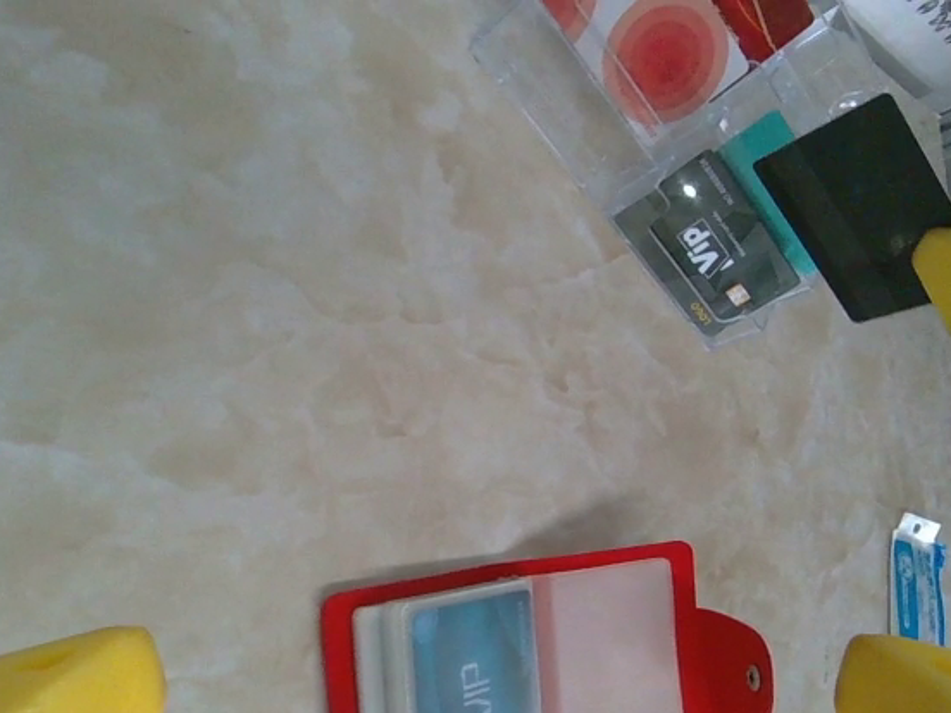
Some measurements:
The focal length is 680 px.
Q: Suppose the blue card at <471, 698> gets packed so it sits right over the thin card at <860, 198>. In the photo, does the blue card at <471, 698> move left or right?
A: right
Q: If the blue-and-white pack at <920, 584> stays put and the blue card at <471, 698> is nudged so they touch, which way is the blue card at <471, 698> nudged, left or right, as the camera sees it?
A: right
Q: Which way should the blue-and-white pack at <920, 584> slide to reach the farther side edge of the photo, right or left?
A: left
